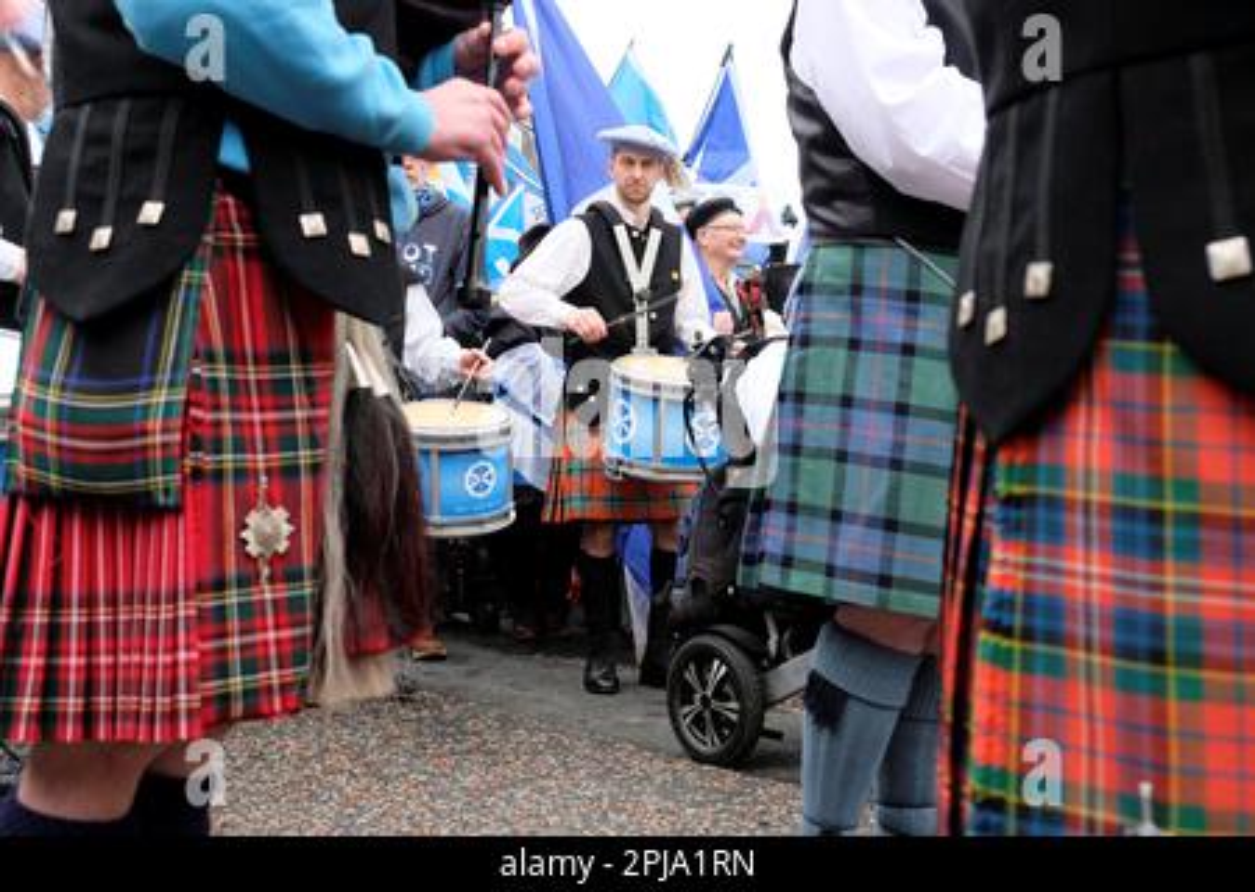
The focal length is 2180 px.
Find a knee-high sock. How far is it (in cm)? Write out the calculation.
Pixel: (849, 726)
Edges: (826, 834), (865, 639)
Size in pixels = sqrt((865 - 826)^2 + (834 - 639)^2) = 199 px
True size: about 34.6 cm
Depth = focal length * true size / size in pixels = 2180 * 34.6 / 199 = 379.0 cm
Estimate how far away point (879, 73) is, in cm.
366.3
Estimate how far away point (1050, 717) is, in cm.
295.6
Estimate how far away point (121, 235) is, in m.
3.273
